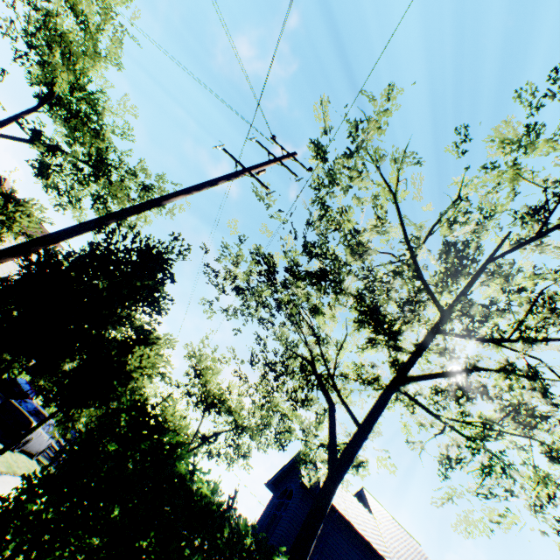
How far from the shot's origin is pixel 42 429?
12.8 metres

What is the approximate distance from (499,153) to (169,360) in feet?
52.6

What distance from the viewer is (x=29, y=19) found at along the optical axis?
54.6 ft

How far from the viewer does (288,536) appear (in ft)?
46.2

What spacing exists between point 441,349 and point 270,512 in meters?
15.0

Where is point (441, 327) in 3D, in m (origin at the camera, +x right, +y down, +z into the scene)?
(4.95, 1.46, 8.59)

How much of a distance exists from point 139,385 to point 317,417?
7694mm

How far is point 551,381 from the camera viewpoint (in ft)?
28.7

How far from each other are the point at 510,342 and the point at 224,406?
37348mm

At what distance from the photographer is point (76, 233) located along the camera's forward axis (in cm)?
547

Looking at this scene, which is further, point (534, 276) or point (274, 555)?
point (534, 276)

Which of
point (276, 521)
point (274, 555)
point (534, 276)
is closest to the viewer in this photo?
point (274, 555)

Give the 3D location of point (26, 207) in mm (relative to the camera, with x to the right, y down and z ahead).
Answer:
(-14221, -4052, 15719)

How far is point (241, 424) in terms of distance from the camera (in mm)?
38625

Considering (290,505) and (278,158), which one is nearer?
(278,158)

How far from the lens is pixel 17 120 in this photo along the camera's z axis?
61.4 ft

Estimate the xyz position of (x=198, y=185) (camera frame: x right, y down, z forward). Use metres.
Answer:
(-2.21, -2.54, 7.55)

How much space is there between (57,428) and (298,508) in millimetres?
12370

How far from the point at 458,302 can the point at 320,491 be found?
6.83 m

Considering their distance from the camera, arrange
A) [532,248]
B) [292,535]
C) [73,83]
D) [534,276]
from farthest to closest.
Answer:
1. [73,83]
2. [292,535]
3. [532,248]
4. [534,276]

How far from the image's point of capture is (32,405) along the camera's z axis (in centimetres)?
1289

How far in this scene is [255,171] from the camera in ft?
30.2
